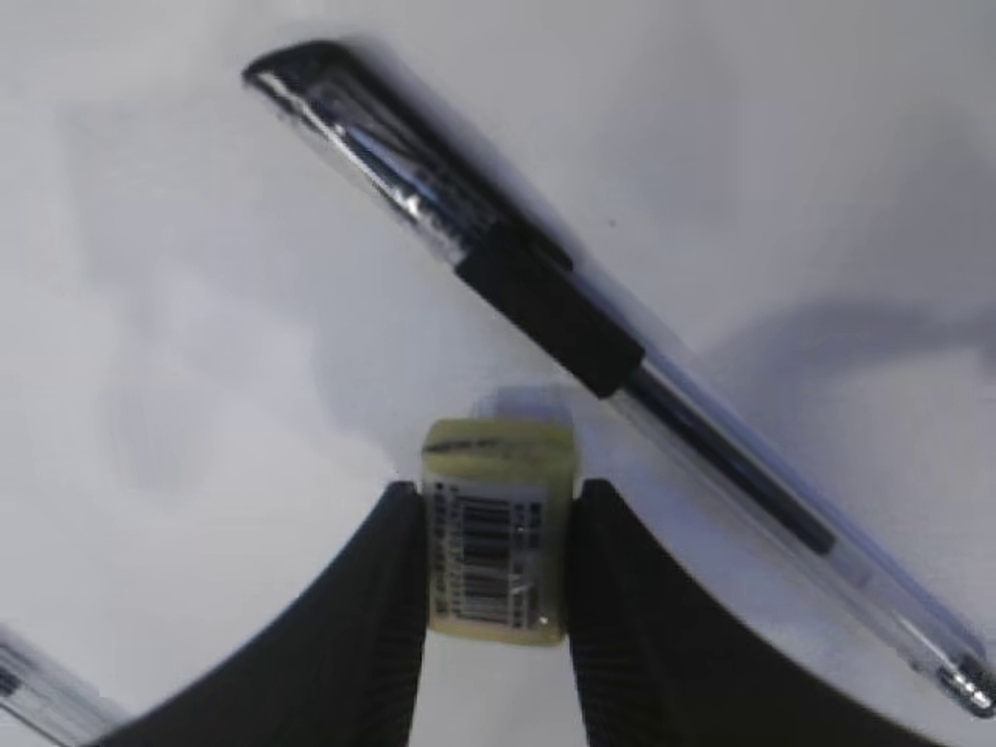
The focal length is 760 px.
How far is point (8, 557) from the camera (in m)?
0.158
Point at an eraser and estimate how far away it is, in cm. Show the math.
Pixel: (495, 548)
Edge pixels: (486, 640), (503, 415)
Size in pixels = sqrt((503 - 486)^2 + (640 - 415)^2) = 226 px
Actual size: about 3.3 cm
Depth = focal length * actual size / size in pixels = 760 * 3.3 / 226 = 11.1 cm
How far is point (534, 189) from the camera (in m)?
0.115
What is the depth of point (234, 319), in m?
0.130
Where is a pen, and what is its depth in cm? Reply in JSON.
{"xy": [623, 375], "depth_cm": 11.5}
